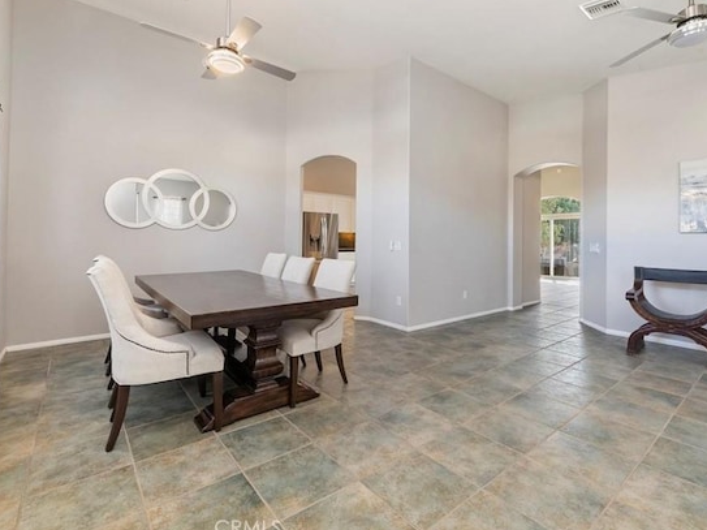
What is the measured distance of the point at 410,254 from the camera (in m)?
4.71

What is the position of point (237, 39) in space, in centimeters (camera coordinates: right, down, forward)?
(-90, -176, 284)

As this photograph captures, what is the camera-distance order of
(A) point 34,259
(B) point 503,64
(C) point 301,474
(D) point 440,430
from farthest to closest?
(B) point 503,64 > (A) point 34,259 > (D) point 440,430 > (C) point 301,474

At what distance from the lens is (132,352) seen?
6.73 ft

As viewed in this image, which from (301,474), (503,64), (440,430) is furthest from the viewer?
(503,64)

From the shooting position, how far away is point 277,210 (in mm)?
5626

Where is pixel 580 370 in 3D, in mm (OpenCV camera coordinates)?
(2100, 973, 3239)

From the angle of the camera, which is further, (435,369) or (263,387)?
(435,369)

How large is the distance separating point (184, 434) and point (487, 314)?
475 centimetres

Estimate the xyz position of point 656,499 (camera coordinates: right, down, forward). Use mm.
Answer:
(1396, 1076, 1597)

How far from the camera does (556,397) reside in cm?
266

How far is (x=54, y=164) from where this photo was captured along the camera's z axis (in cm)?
396

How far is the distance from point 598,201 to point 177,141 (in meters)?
5.66

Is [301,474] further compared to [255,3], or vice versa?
[255,3]

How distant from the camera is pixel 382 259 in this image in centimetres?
504

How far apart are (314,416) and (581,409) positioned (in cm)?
186

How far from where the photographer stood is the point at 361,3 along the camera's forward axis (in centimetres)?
358

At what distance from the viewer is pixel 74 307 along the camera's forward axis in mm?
4124

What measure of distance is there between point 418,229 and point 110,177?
12.3 feet

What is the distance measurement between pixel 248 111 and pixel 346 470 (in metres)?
4.97

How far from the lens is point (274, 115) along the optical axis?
5554 millimetres

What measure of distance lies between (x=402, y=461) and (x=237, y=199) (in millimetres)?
4299
